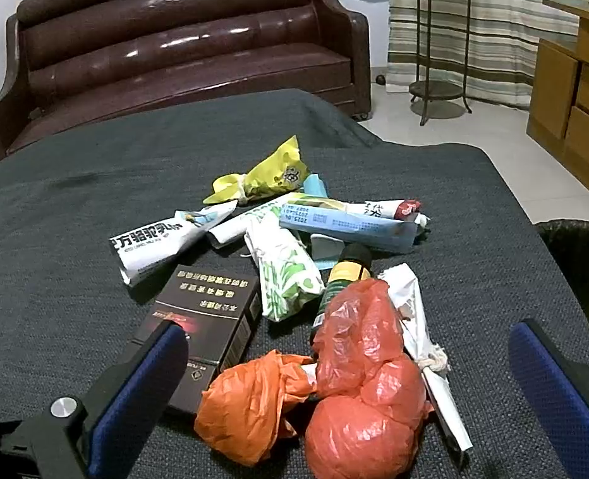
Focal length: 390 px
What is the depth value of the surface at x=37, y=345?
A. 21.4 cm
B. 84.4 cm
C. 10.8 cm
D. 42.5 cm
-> A. 21.4 cm
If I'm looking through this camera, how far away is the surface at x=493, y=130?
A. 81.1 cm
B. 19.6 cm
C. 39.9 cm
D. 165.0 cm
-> D. 165.0 cm
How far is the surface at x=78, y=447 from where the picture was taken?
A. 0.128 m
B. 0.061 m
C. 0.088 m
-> B. 0.061 m
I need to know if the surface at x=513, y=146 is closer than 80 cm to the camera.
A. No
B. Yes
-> A. No
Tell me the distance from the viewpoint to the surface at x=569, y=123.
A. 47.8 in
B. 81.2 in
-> A. 47.8 in
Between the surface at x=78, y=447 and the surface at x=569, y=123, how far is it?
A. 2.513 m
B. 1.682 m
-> B. 1.682 m
